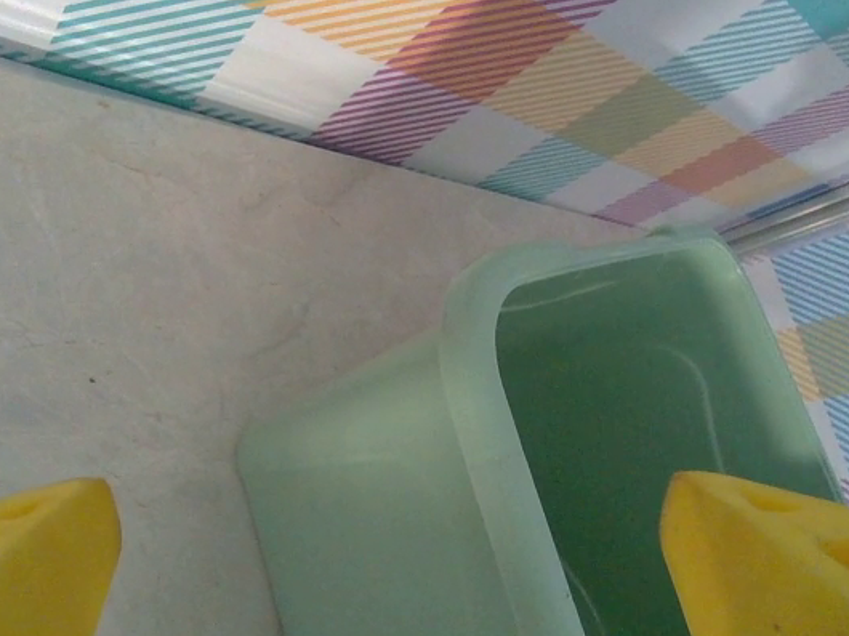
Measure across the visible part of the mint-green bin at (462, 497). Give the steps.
Real size ~ 29.5 cm
Opposite edges: (243, 480), (813, 431)
Size in the image = sqrt((813 - 243)**2 + (480 - 431)**2) = 572 px
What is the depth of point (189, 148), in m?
0.375
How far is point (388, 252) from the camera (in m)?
0.451
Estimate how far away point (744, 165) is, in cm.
61.9
